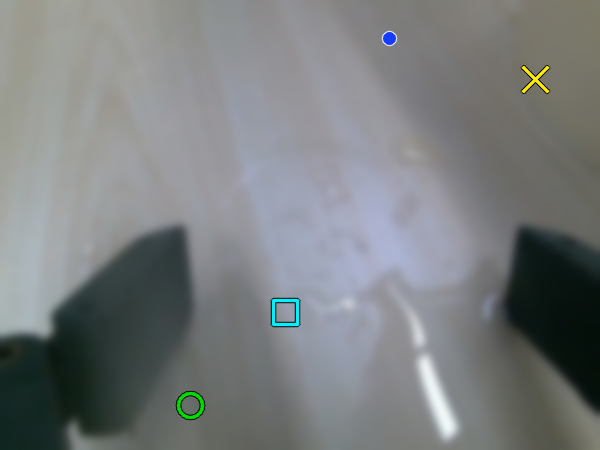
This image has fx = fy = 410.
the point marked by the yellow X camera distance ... 0.13 meters
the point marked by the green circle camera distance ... 0.09 meters
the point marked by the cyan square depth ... 0.10 meters
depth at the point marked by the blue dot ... 0.15 meters
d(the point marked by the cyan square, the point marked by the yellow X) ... 0.11 meters
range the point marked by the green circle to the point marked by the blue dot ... 0.14 meters
